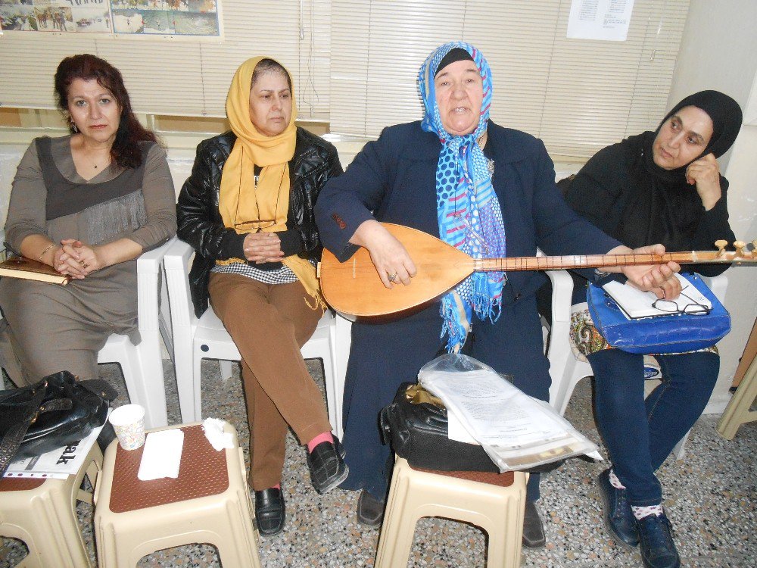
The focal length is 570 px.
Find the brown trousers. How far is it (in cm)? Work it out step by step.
Position in the image: (272, 366)
Edge pixels: (257, 281), (279, 481)
Apparent size = √((279 − 257)² + (481 − 281)²) = 201 px
Real size ≈ 52.3 cm
Depth = focal length × real size ÷ apparent size = 570 × 52.3 ÷ 201 = 148.3 cm
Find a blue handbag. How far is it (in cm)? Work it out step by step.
Position in the image: (658, 326)
Edge pixels: (593, 321), (730, 329)
Apparent size = √((730 − 593)² + (329 − 321)²) = 137 px
Real size ≈ 34.4 cm
Depth = focal length × real size ÷ apparent size = 570 × 34.4 ÷ 137 = 143.1 cm
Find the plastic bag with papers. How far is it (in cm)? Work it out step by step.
Position in the image: (501, 416)
Edge pixels: (422, 367), (601, 458)
Apparent size = √((601 − 422)² + (458 − 367)²) = 201 px
Real size ≈ 39.8 cm
Depth = focal length × real size ÷ apparent size = 570 × 39.8 ÷ 201 = 112.9 cm
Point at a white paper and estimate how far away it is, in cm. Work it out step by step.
Position in the image: (646, 299)
Edge pixels: (612, 298), (708, 300)
Apparent size = √((708 − 612)² + (300 − 298)²) = 96 px
Real size ≈ 24.6 cm
Depth = focal length × real size ÷ apparent size = 570 × 24.6 ÷ 96 = 146.1 cm
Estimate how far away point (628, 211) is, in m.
1.654
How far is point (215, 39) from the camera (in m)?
1.884
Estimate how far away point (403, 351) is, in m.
1.447
